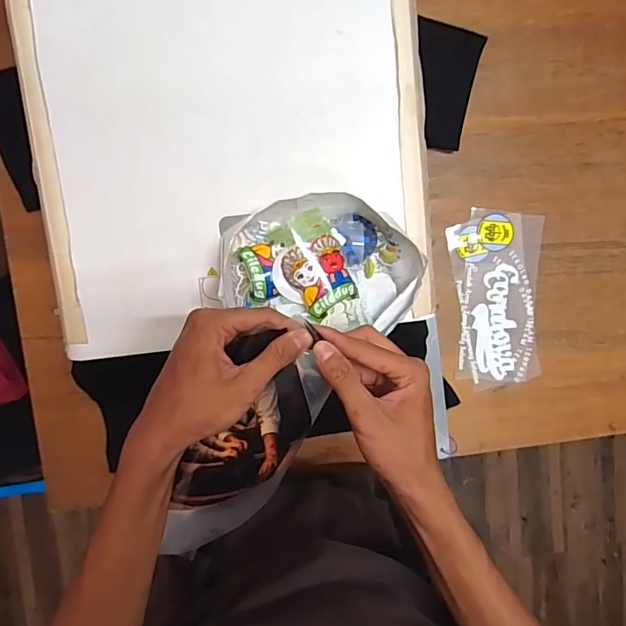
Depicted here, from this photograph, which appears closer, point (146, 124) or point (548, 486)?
point (146, 124)

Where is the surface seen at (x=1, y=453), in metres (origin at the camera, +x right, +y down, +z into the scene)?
(-0.565, 0.255, 0.864)

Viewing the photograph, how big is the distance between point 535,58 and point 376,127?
1.137 ft

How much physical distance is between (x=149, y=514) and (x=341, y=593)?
15.3 centimetres

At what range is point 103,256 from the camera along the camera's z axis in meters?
0.491

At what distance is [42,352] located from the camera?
0.656m

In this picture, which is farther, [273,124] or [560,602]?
[560,602]

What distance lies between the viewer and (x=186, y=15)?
1.558 feet

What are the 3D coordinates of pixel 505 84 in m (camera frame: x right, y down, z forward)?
(0.269, -0.320, 0.678)

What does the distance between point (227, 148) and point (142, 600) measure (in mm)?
404

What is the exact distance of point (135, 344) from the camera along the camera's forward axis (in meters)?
0.501

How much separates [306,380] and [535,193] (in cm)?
52.1

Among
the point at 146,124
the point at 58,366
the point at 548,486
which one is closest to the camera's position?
the point at 146,124

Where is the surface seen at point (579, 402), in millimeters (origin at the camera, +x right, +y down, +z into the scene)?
(408, 138, 740)

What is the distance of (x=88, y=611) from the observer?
0.319 meters

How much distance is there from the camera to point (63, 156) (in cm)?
47.7

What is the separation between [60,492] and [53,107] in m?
0.508

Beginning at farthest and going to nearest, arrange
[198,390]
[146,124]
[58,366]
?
[58,366], [146,124], [198,390]

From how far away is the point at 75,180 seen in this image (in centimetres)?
48.0

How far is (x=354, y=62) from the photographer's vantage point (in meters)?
0.492

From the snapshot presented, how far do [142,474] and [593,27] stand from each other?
0.817 m

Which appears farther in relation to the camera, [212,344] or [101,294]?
[101,294]

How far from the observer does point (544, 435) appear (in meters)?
0.741
